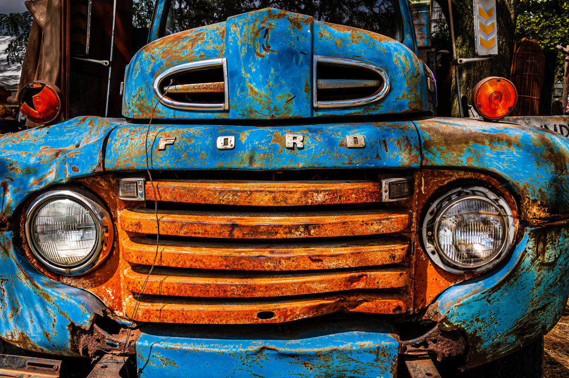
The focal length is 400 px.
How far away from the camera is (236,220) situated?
65.6 inches

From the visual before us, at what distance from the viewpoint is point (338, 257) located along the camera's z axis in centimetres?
167

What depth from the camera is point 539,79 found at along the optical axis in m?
6.45

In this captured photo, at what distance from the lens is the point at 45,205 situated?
179 cm

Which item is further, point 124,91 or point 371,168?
point 124,91

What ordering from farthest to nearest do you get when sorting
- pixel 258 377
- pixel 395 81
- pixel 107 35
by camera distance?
pixel 107 35 > pixel 395 81 > pixel 258 377

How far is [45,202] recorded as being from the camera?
1796mm

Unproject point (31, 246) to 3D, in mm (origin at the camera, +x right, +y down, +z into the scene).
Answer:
(-1128, 258, 1802)

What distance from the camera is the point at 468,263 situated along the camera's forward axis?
5.68 feet

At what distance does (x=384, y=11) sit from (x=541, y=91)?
502 centimetres

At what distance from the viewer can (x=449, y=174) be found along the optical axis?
5.82 ft

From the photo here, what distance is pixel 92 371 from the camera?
163cm

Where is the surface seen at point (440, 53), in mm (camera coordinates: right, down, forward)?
(1503, -1306, 3887)

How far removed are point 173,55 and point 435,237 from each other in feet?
5.03

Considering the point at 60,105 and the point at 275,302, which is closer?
the point at 275,302

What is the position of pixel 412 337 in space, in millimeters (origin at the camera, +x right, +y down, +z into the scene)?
(564, 652, 1776)

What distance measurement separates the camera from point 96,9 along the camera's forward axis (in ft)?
11.7

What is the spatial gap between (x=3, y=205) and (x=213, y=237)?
3.21 ft

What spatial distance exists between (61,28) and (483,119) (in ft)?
10.2

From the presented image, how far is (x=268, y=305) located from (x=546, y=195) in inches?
50.6

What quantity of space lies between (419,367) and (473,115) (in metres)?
1.87

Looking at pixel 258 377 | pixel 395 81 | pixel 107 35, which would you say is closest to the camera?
pixel 258 377

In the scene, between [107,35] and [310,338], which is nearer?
[310,338]
